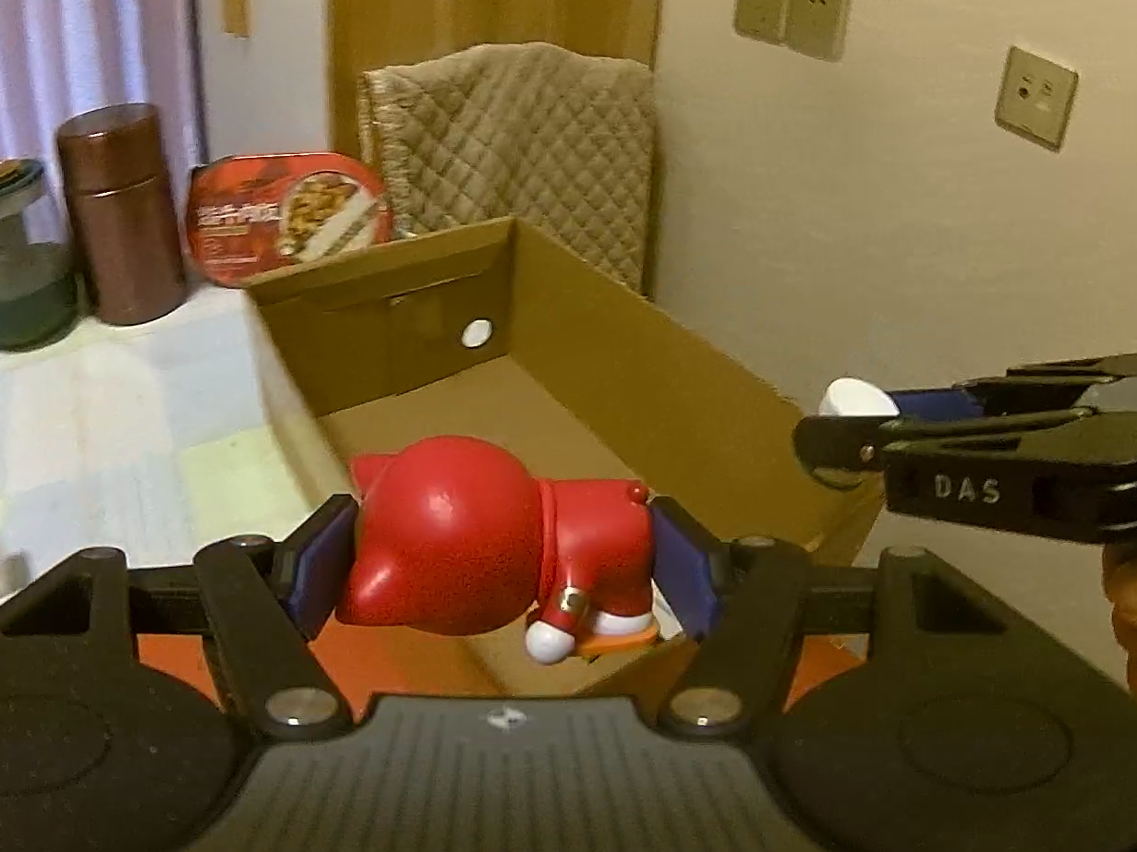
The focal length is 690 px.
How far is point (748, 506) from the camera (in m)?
0.380
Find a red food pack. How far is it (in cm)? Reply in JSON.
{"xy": [258, 214], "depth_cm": 62.9}
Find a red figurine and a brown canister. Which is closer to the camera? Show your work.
Red figurine: at (464, 539), depth ≈ 12.6 cm
Brown canister: at (119, 202), depth ≈ 53.7 cm
Compare the depths: 12.6 < 53.7
Closer: red figurine
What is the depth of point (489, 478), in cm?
13.4
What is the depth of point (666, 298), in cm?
109.2
